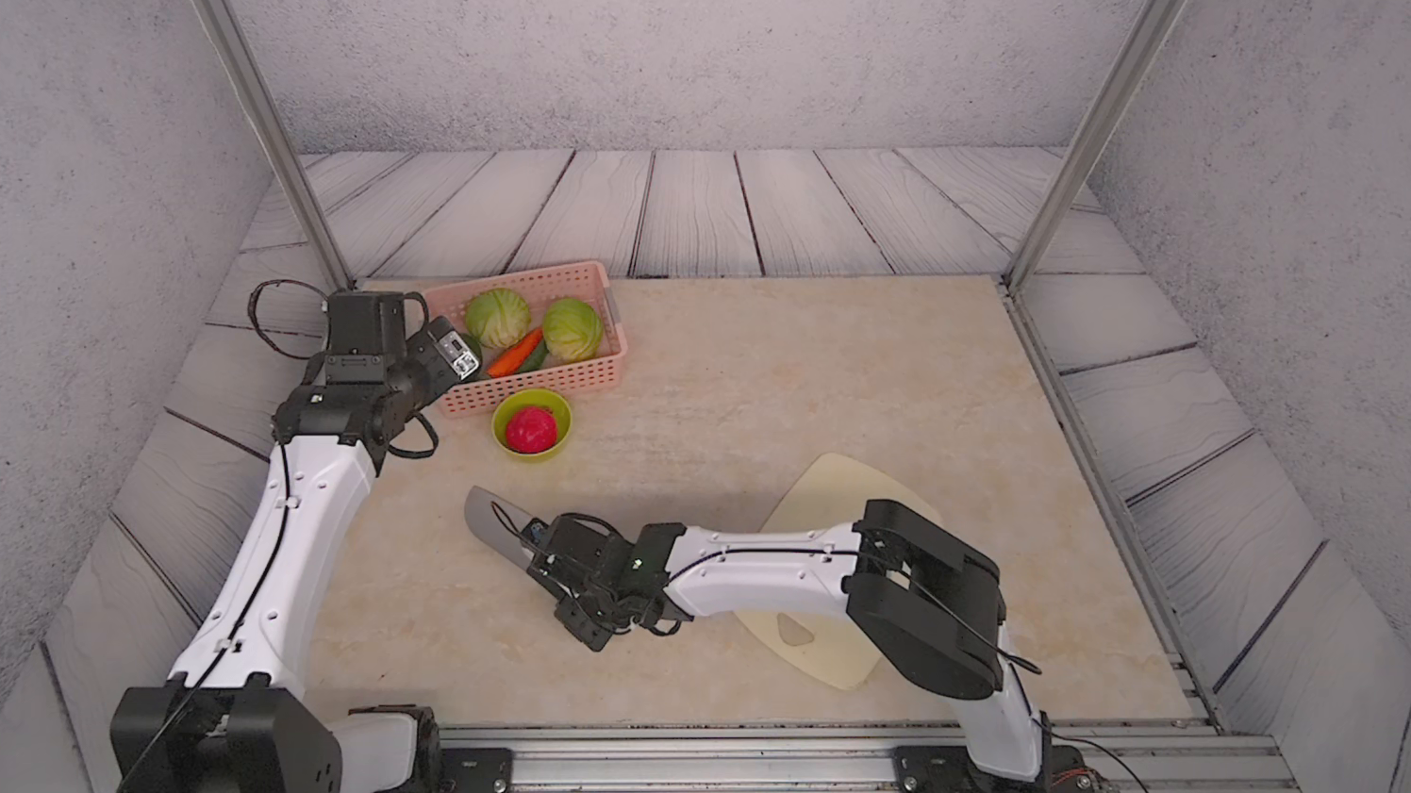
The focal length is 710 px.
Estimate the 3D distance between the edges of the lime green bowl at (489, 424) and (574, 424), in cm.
11.7
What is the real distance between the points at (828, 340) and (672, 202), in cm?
34.0
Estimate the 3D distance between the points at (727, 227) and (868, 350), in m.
0.303
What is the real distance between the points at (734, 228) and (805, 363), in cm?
25.4
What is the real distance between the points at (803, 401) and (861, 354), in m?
0.144
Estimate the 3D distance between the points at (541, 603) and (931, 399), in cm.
63.9
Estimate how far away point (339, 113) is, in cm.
103.0
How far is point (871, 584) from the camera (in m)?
0.486
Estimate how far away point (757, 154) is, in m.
1.086
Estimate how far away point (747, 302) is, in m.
1.219
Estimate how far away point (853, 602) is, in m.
0.485
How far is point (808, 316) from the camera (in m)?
1.192
